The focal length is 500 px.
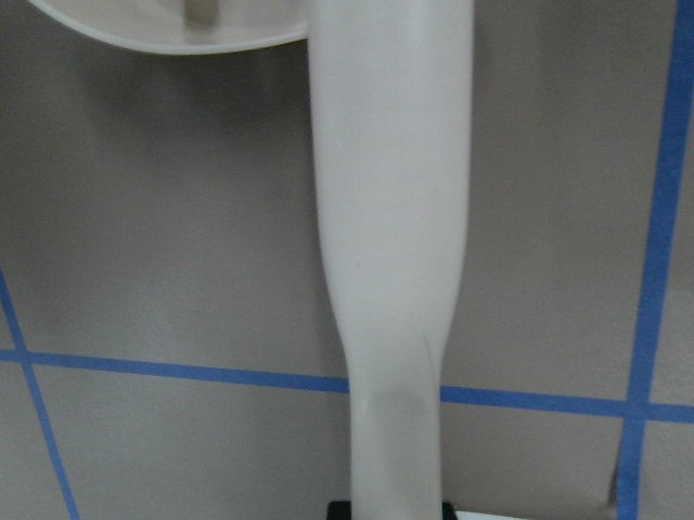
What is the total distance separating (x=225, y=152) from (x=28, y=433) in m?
0.297

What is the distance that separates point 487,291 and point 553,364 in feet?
0.164

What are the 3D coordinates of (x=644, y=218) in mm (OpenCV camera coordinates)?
(129, -17, 218)

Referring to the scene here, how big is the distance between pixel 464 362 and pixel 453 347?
0.010m

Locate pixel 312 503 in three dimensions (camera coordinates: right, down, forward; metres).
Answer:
(-0.023, 0.162, 0.330)

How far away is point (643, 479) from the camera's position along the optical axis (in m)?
0.258

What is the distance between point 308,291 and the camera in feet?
0.911

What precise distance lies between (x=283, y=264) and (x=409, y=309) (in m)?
0.169

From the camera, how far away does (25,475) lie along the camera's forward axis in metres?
0.412

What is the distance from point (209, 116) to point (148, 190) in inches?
2.38

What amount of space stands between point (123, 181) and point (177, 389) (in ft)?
0.455

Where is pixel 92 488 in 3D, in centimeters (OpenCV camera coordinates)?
(-20.1, 18.0, 39.2)

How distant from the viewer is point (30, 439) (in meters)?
0.393

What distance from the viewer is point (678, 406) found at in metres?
0.241

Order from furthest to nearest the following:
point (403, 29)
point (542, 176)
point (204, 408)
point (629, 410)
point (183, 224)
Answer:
point (204, 408), point (183, 224), point (629, 410), point (542, 176), point (403, 29)

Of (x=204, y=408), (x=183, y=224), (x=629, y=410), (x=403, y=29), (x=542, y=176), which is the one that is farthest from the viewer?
(x=204, y=408)

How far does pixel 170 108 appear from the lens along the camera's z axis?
0.866ft

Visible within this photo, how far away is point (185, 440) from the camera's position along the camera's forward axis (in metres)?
0.345

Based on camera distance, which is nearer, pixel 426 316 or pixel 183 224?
pixel 426 316

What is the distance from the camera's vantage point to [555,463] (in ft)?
0.884

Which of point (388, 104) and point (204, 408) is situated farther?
point (204, 408)

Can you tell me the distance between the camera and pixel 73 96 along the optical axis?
278 millimetres
